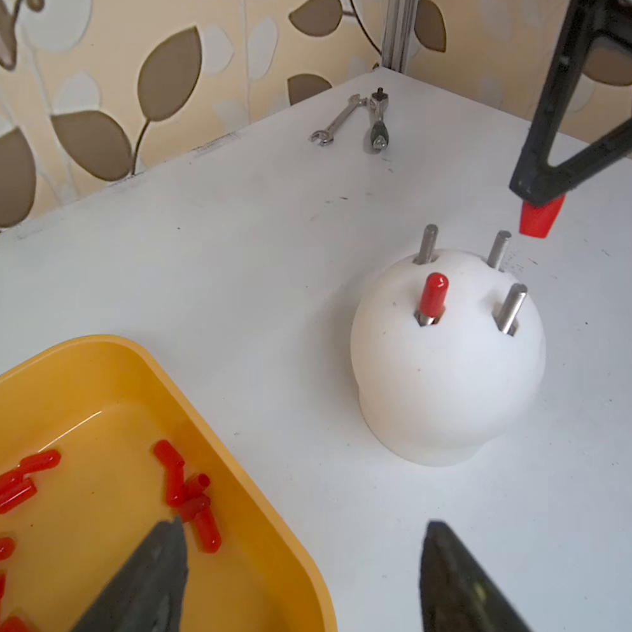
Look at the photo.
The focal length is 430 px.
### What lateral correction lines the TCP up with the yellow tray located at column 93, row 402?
From here, 0.151 metres to the left.

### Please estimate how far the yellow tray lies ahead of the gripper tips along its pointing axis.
0.181 metres.

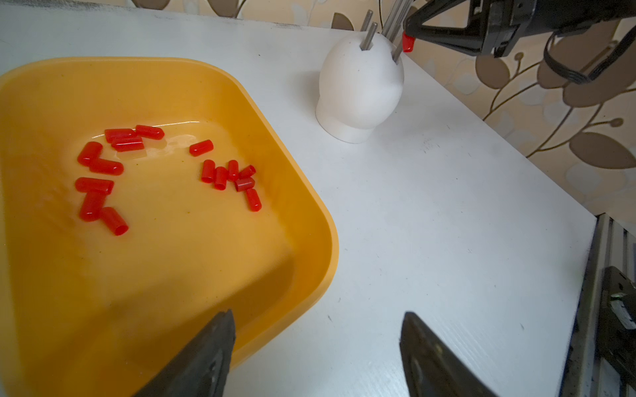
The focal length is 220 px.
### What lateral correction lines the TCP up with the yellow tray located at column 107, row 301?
From here, 0.144 metres to the left.

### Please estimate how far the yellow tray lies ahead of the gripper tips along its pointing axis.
0.043 metres.

